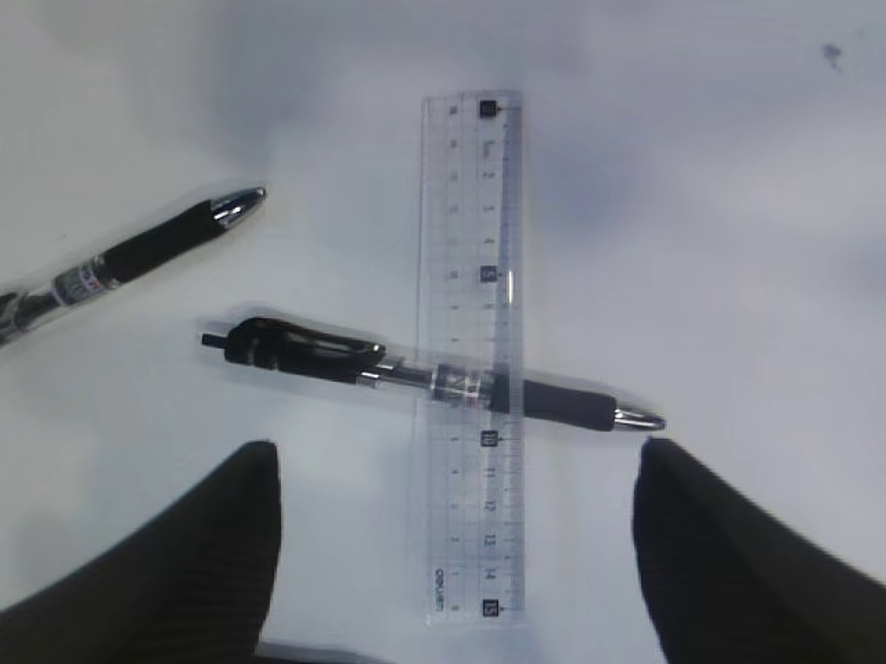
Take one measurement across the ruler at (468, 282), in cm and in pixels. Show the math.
Actual size ≈ 16.8 cm
Edges: (467, 93), (471, 620)
Size in the image = √((471 − 467)² + (620 − 93)²) = 527 px
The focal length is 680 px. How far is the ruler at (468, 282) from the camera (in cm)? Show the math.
Distance = focal length × actual size ÷ size in the image = 680 × 16.8 ÷ 527 = 21.7 cm
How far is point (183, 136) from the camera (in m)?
0.215
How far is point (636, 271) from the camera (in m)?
0.208
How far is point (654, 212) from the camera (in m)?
0.205
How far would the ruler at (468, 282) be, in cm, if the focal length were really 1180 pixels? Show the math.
Distance = focal length × actual size ÷ size in the image = 1180 × 16.8 ÷ 527 = 37.6 cm
